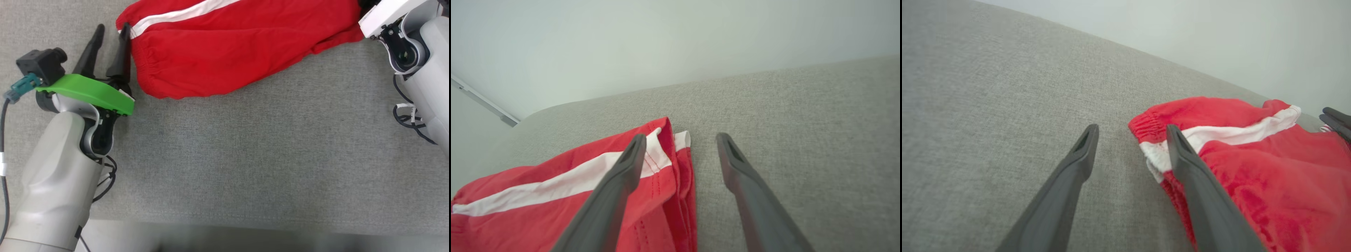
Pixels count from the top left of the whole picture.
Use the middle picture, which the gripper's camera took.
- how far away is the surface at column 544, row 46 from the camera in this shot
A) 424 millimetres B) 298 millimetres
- A
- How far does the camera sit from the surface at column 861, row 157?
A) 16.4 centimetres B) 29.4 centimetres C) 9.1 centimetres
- C
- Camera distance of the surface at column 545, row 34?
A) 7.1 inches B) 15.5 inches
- B
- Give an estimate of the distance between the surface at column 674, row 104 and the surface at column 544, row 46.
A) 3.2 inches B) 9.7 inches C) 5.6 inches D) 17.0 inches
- D
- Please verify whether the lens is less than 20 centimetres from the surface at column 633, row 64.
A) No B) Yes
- A
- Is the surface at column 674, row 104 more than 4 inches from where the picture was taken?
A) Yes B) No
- A
